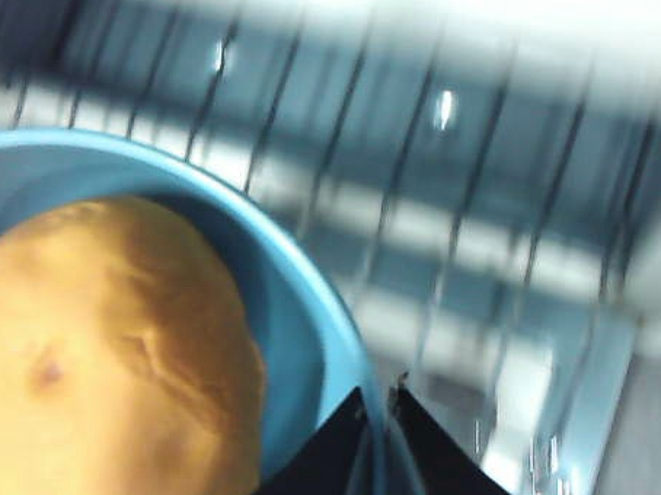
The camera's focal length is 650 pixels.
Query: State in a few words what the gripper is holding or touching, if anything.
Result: The blue container's rim, it appears
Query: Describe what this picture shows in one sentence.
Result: A blurry close-up shows a yellowish-brown, potato-like object in a round blue container, with a dark gripper at its rim and a shiny surface crossed by dark parallel lines behind it.
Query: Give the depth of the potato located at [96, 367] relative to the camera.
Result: Maybe 11.2 centimetres.
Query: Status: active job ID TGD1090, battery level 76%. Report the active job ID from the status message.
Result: The active job ID is TGD1090.
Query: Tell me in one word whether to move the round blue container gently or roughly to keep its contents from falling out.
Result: Gently
